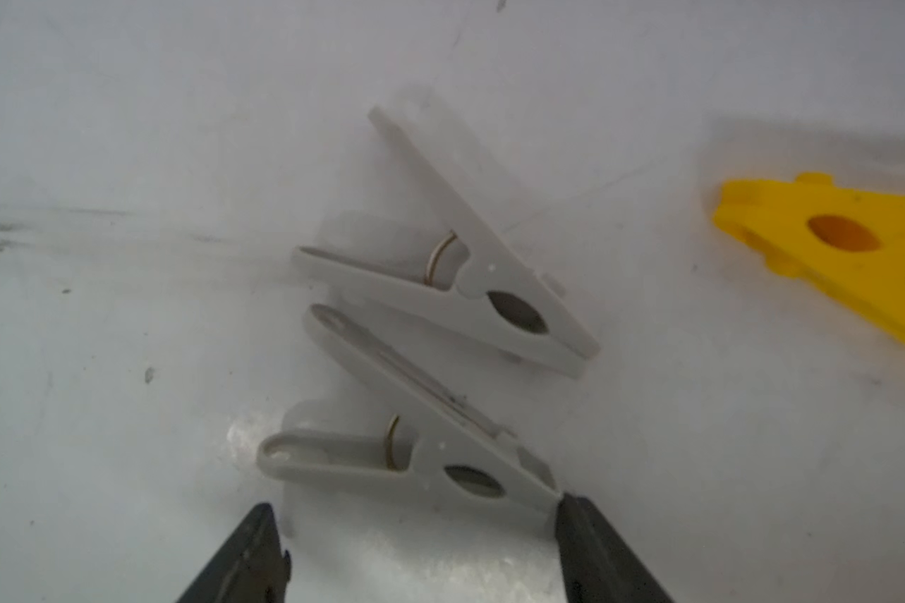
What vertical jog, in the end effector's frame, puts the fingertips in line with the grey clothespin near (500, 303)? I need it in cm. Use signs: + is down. -3.9
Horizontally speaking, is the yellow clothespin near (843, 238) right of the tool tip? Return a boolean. True
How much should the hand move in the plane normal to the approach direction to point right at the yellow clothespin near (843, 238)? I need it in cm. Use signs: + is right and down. [7.4, -5.4]
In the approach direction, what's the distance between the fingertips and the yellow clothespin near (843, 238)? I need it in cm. 1.0
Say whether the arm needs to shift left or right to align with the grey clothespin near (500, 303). right
